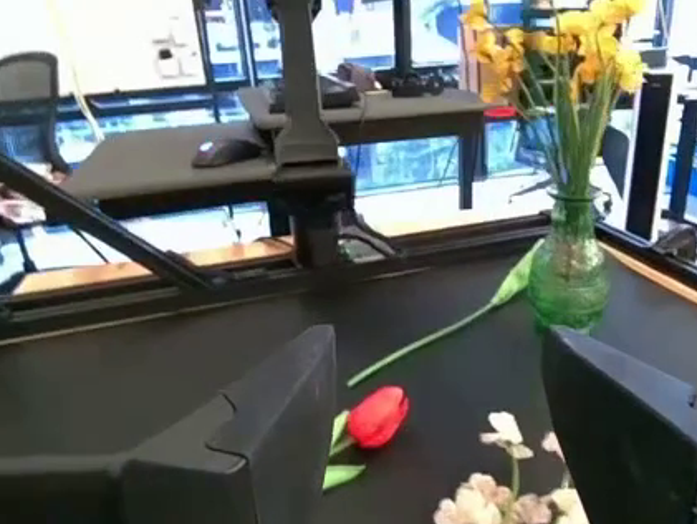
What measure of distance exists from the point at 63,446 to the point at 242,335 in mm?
173

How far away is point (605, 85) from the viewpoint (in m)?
0.406

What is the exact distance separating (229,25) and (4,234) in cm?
149.1

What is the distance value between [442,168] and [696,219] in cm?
158.0

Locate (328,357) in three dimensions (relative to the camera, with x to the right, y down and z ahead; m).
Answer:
(-0.003, 0.016, 0.094)

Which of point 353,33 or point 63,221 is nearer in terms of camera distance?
point 63,221

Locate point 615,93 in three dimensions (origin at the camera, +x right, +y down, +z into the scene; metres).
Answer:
(0.214, -0.135, 0.408)

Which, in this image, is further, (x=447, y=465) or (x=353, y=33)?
(x=353, y=33)

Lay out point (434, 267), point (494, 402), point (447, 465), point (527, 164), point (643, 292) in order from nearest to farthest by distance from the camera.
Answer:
1. point (447, 465)
2. point (494, 402)
3. point (643, 292)
4. point (434, 267)
5. point (527, 164)

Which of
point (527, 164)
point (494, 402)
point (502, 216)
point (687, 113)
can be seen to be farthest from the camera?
point (527, 164)

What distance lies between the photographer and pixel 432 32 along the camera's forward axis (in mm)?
3245

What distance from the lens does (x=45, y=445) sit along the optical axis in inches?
16.20

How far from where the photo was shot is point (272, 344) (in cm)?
51.4

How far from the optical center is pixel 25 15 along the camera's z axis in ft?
8.810

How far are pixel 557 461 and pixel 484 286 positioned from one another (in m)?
0.265

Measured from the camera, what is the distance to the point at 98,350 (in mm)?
531

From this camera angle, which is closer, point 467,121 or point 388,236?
point 388,236

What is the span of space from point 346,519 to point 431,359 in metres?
0.177

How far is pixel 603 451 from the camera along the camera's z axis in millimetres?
78

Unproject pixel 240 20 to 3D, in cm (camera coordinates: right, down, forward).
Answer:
(-56.9, -129.2, 292.1)

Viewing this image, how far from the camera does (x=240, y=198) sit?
3.026 feet

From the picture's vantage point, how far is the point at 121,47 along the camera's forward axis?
280.6cm

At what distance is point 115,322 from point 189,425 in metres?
0.557
